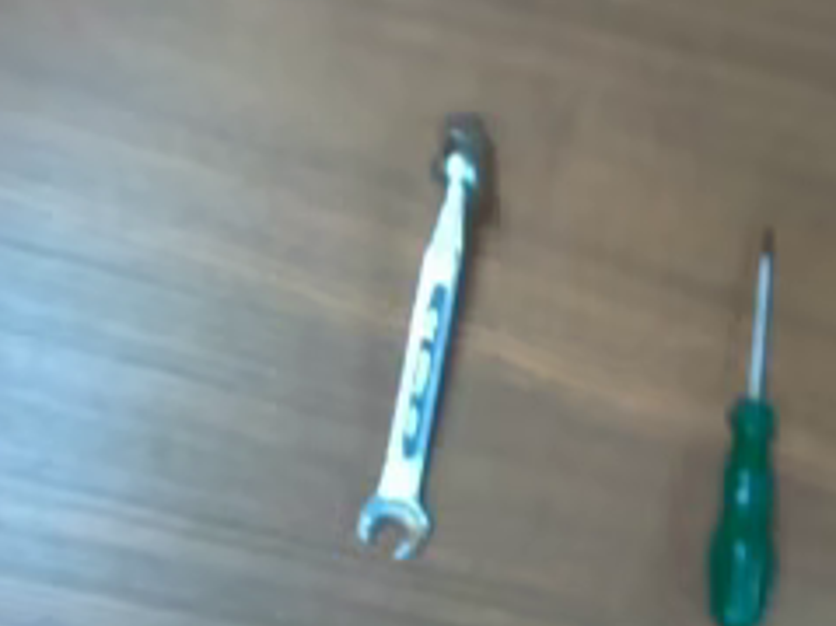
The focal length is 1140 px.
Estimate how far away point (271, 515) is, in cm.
34.7
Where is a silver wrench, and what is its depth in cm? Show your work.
Location: (397, 508)
Edges: (393, 524), (481, 121)
Size in pixels = √((481 - 393)² + (524 - 121)²) = 412 px
Real size ≈ 13.5 cm
Depth = focal length · real size / size in pixels = 1140 · 13.5 / 412 = 37.4 cm
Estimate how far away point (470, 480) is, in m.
0.36
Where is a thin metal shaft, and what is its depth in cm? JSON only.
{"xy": [760, 326], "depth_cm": 38.3}
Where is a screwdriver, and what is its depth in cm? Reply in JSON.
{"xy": [746, 491], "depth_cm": 35.7}
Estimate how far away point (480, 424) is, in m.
0.36
